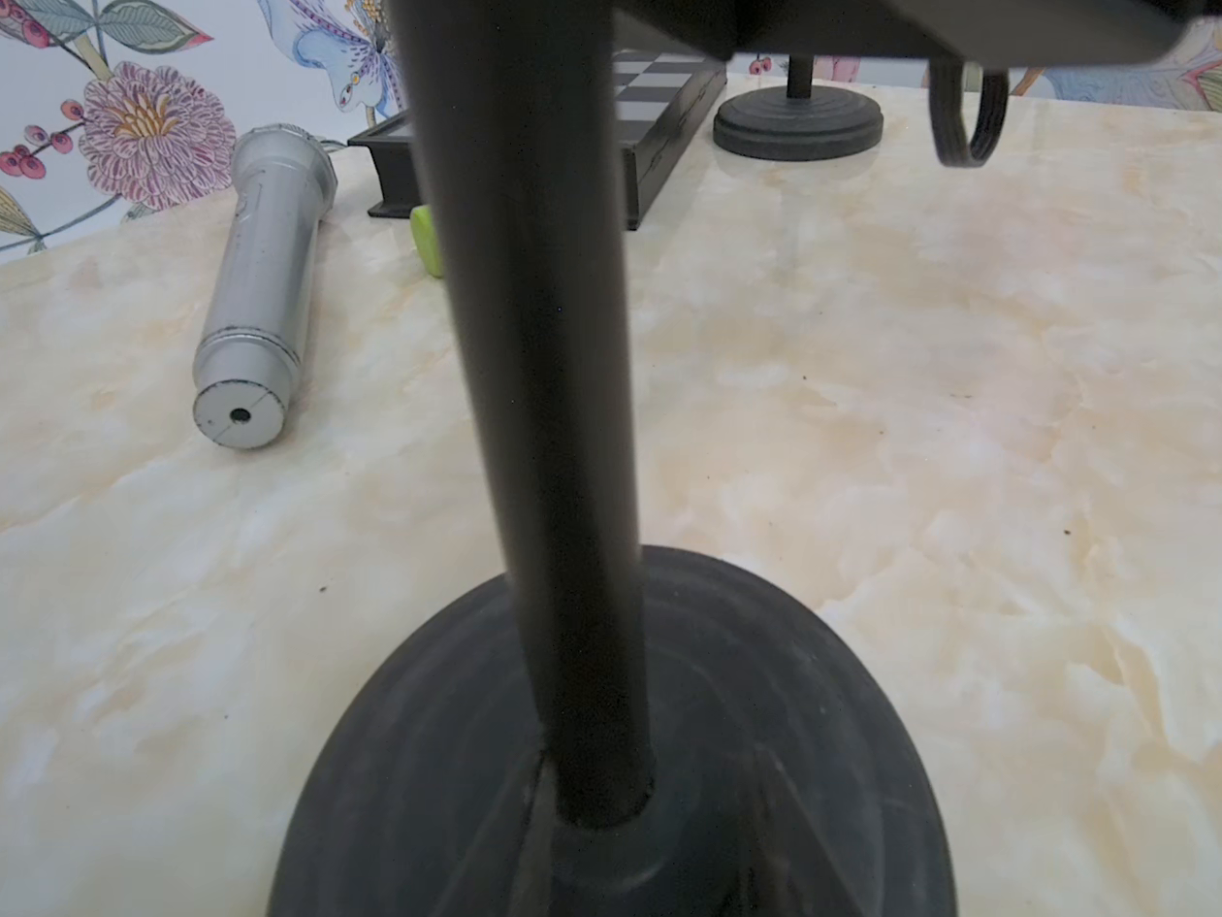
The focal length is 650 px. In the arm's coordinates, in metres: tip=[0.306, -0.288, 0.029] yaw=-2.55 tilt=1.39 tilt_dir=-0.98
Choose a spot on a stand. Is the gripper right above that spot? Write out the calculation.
Stand: pixel (481, 865)
Spot straight below the gripper: (651, 789)
Error right in the image ≈ -0.017 m
Error up in the image ≈ -0.016 m
Image right, in the arm's axes = (cos(yaw), sin(yaw)) = (cos(-2.55), sin(-2.55)) = (-0.830, -0.558)
Image up, in the arm's axes = (-sin(yaw), cos(yaw)) = (0.558, -0.830)
Move = error right × image right + error up × image up = -0.017 × (-0.830, -0.558) + (-0.016) × (0.558, -0.830) = (0.005, 0.023) m
Target = tip + move = (0.306, -0.288) + (0.005, 0.023) = (0.311, -0.265) m
Distance to move = √(0.005² + 0.023²) = 0.024 m
Lined up (within 0.02 m)? 0.024 ≥ 0.02, so no
